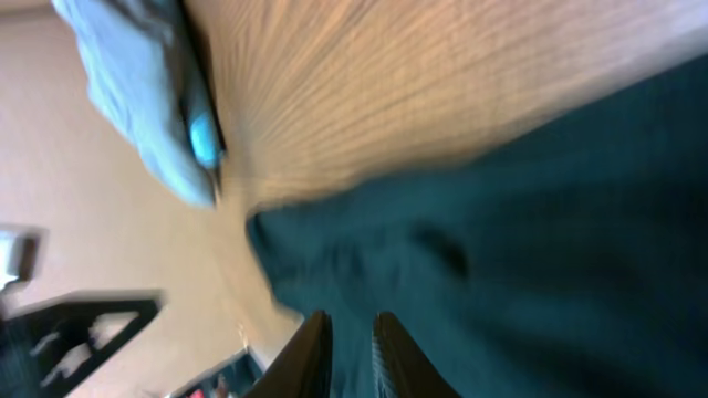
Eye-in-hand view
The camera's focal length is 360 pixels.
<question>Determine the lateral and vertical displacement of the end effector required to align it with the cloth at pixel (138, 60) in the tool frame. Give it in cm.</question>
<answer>Left: 23.0 cm; up: 4.7 cm</answer>
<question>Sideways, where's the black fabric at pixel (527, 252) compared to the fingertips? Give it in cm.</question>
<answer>Right: 6.6 cm</answer>
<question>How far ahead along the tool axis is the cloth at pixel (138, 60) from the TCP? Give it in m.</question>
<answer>0.334 m</answer>
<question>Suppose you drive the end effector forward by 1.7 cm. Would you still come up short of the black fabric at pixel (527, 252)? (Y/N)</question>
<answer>Y</answer>
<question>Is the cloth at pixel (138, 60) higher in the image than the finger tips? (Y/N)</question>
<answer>Y</answer>
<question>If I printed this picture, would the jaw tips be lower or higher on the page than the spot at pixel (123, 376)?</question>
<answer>Higher</answer>
